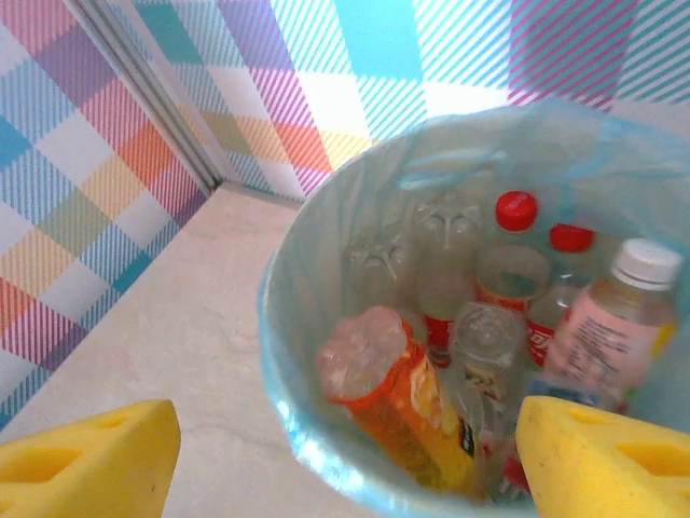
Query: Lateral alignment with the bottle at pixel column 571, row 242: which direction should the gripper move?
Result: Right
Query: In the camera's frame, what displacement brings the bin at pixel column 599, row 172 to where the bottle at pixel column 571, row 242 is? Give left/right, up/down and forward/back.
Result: 0.2 inches to the left; 1.8 inches down; 1.1 inches forward
